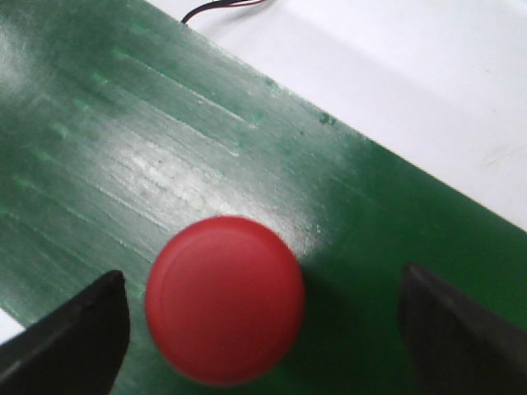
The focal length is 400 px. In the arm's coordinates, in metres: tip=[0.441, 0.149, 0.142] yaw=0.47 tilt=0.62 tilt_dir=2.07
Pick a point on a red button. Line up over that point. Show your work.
Red button: at (226, 285)
Spot straight below the gripper: (271, 299)
Gap right in the picture ≈ -0.012 m
Gap up in the picture ≈ 0.004 m
Picture right, in the arm's axes = (cos(yaw), sin(yaw)) = (cos(0.47), sin(0.47)) = (0.892, 0.453)
Picture up, in the arm's axes = (-sin(yaw), cos(yaw)) = (-0.453, 0.892)
Move = gap right × picture right + gap up × picture up = -0.012 × (0.892, 0.453) + 0.004 × (-0.453, 0.892) = (-0.013, -0.002) m
Target = tip + move = (0.441, 0.149) + (-0.013, -0.002) = (0.428, 0.147) m
Distance to move = √((-0.013)² + (-0.002)²) = 0.013 m
Lined up already (within 0.02 m)? 0.013 < 0.02, so yes
